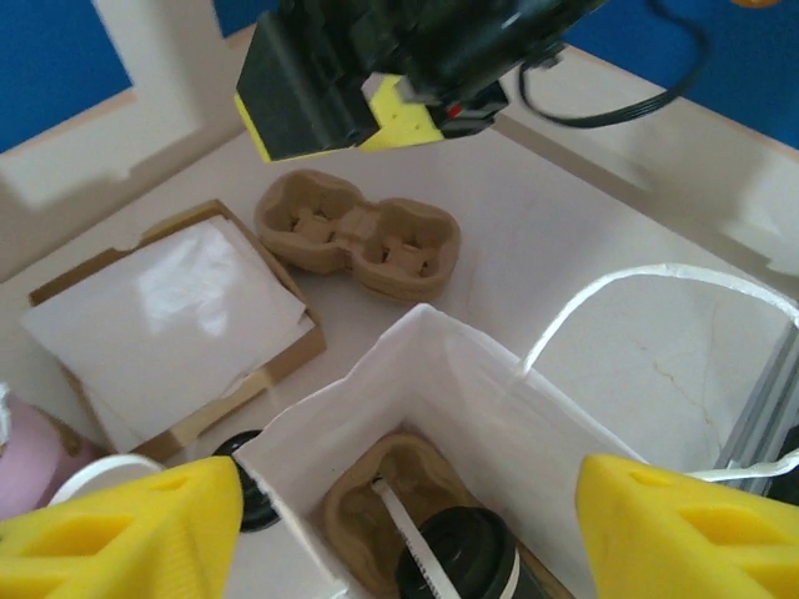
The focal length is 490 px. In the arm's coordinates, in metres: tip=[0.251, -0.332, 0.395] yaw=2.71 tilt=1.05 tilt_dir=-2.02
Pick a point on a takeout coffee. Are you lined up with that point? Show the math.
Takeout coffee: pixel (456, 563)
Where the gripper would land if lowered straight down: (391, 595)
Gap right in the picture ≈ 0.041 m
Gap up in the picture ≈ 0.012 m
Picture right, in the arm's axes = (cos(yaw), sin(yaw)) = (cos(2.71), sin(2.71)) = (-0.908, 0.418)
Picture up, in the arm's axes = (-sin(yaw), cos(yaw)) = (-0.418, -0.908)
Move = gap right · picture right + gap up · picture up = 0.041 · (-0.908, 0.418) + 0.012 · (-0.418, -0.908) = (-0.042, 0.006) m
New position = tip + move = (0.251, -0.332) + (-0.042, 0.006) = (0.209, -0.326) m
Length of the move = √((-0.042)² + 0.006²) = 0.042 m
Lined up (within 0.02 m)? 0.042 ≥ 0.02, so no
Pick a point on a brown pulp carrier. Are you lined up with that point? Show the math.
Brown pulp carrier: pixel (375, 501)
Where the gripper would land if lowered straight down: (391, 595)
Gap right in the picture ≈ -0.014 m
Gap up in the picture ≈ 0.067 m
Picture right, in the arm's axes = (cos(yaw), sin(yaw)) = (cos(2.71), sin(2.71)) = (-0.908, 0.418)
Picture up, in the arm's axes = (-sin(yaw), cos(yaw)) = (-0.418, -0.908)
Move = gap right · picture right + gap up · picture up = -0.014 · (-0.908, 0.418) + 0.067 · (-0.418, -0.908) = (-0.015, -0.067) m
New position = tip + move = (0.251, -0.332) + (-0.015, -0.067) = (0.236, -0.399) m
Length of the move = √((-0.015)² + (-0.067)²) = 0.069 m
Lined up (within 0.02 m)? 0.069 ≥ 0.02, so no
